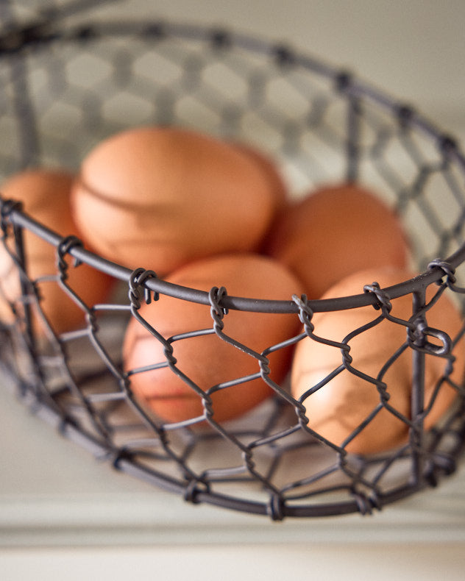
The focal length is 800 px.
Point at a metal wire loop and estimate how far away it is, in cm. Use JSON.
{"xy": [138, 285], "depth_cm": 18.2}
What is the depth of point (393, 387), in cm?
19.6
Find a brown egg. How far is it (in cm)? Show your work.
Position in the image: (171, 198)
Opposite edges: (73, 197), (276, 200)
Apparent span = sqrt((276 - 73)^2 + (200 - 197)^2) = 203 px
Real span ≈ 5.9 cm
Distance = focal length * real span / apparent span = 800 * 5.9 / 203 = 23.3 cm
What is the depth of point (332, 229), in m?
0.25
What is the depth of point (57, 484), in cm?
22.4
